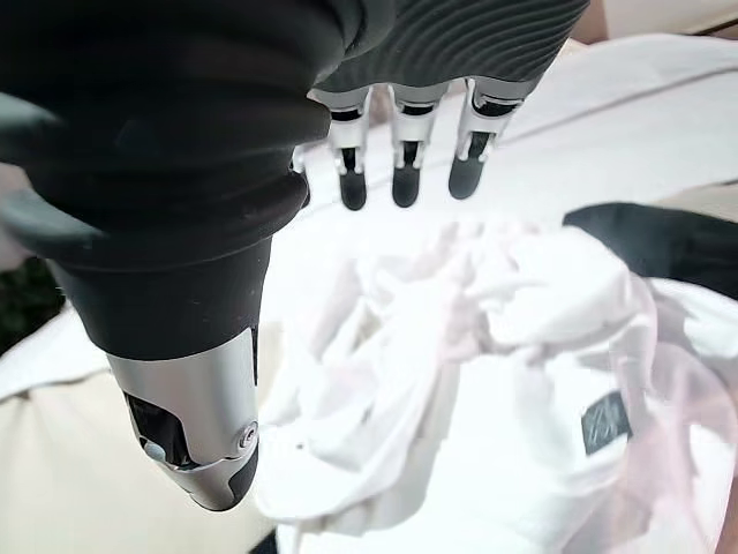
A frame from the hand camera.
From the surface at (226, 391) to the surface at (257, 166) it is 5 centimeters.
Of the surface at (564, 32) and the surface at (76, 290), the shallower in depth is the surface at (76, 290).
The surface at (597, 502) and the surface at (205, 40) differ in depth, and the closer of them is the surface at (205, 40).
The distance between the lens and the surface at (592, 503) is 17 centimeters.
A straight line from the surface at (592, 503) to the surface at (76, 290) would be 22 centimeters long.
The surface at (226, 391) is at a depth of 8 centimeters.
